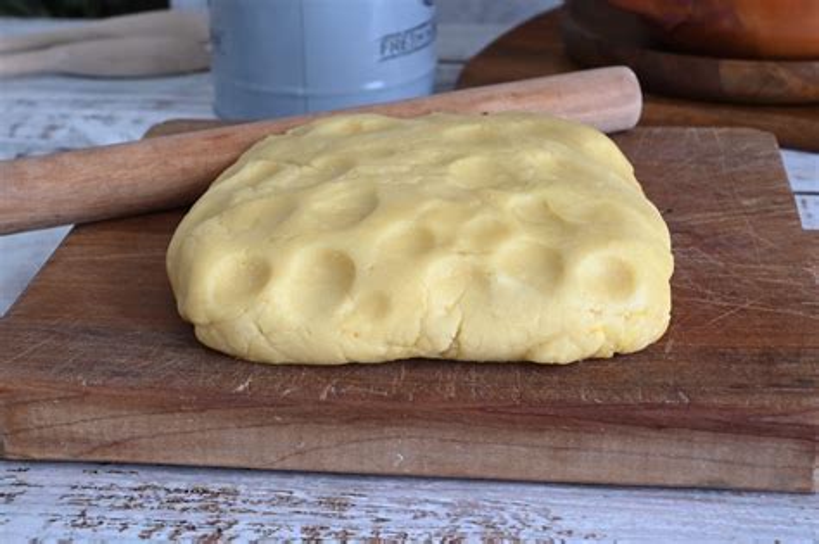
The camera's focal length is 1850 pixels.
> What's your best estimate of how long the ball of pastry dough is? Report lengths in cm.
17.0 centimetres
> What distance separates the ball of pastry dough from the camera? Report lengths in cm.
62.8 centimetres
